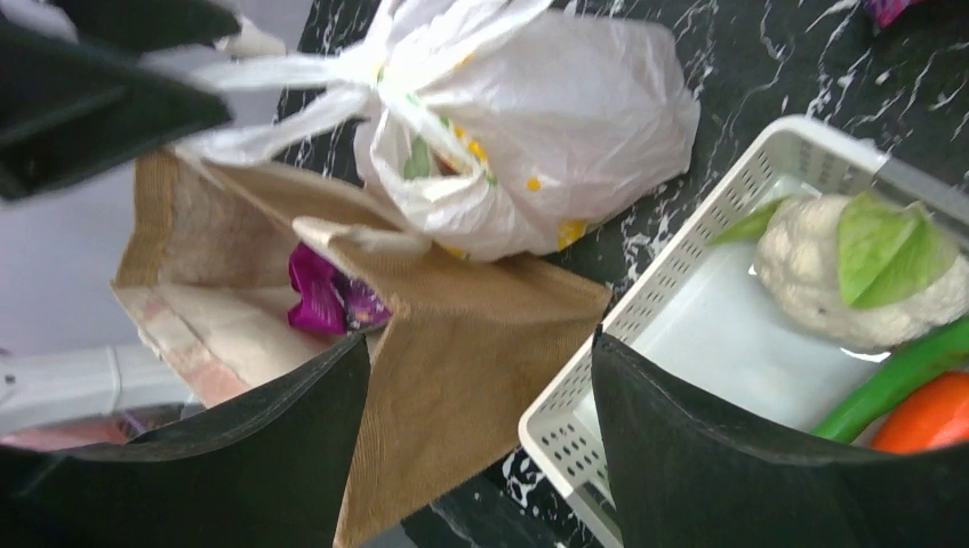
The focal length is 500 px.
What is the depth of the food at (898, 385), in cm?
27.0
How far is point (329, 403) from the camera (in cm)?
11.0
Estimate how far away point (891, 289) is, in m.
0.233
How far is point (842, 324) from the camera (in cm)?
28.0
